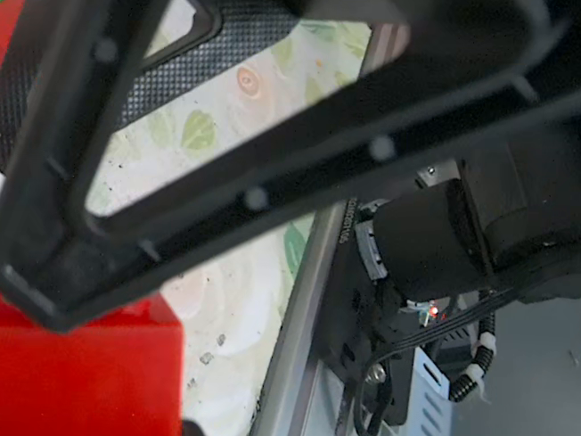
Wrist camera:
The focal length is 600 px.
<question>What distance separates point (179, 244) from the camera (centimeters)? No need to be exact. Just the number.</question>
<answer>8</answer>
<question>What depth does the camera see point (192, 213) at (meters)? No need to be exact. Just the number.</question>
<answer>0.08</answer>
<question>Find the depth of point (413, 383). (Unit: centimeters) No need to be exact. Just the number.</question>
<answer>43</answer>
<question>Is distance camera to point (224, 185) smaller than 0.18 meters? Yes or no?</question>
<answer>yes</answer>
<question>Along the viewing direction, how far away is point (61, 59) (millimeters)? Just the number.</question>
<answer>63</answer>
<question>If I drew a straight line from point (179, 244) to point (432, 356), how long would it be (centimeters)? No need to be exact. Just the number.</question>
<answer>40</answer>
